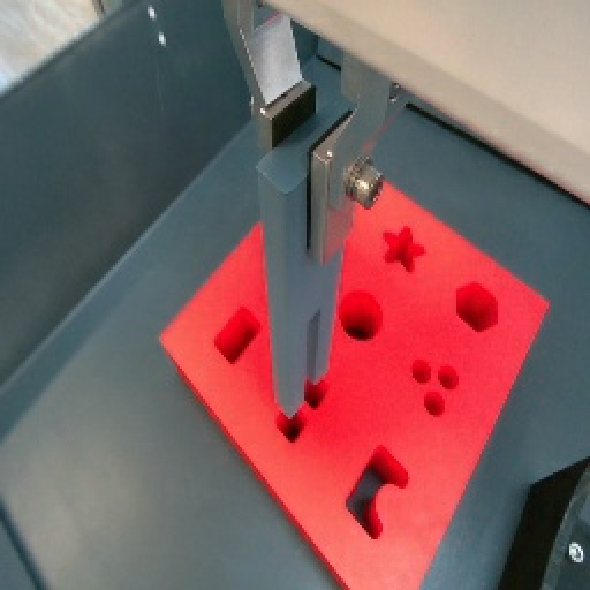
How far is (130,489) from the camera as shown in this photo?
0.295 metres

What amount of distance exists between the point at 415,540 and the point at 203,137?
375 mm

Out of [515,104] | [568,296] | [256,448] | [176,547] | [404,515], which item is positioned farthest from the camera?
[568,296]

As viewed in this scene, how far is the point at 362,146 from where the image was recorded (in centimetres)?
10.9

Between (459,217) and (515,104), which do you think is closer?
(515,104)

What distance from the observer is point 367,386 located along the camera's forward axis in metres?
0.269

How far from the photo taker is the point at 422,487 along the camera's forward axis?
23.9 cm

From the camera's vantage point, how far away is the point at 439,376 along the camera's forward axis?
0.912ft

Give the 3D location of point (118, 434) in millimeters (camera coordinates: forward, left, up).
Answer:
(314, 149, -92)

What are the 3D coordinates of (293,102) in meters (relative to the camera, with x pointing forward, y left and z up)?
(0.128, -0.002, 0.052)

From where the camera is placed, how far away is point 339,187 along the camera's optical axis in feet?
0.391

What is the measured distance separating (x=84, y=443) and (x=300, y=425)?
0.191m

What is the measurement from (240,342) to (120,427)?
12.0 cm

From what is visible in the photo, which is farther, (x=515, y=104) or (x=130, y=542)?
(x=130, y=542)

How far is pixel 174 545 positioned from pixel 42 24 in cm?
42.2

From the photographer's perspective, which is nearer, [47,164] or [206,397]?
[206,397]

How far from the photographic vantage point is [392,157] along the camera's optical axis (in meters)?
0.433

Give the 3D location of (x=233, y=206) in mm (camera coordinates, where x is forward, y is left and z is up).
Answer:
(415, 63, 77)

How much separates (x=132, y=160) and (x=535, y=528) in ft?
1.383

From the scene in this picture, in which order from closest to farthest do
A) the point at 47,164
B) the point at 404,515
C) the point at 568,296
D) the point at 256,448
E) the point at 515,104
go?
1. the point at 515,104
2. the point at 404,515
3. the point at 256,448
4. the point at 47,164
5. the point at 568,296

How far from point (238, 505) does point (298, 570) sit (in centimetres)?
5.8

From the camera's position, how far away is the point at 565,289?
348mm

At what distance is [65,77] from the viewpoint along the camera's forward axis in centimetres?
31.2
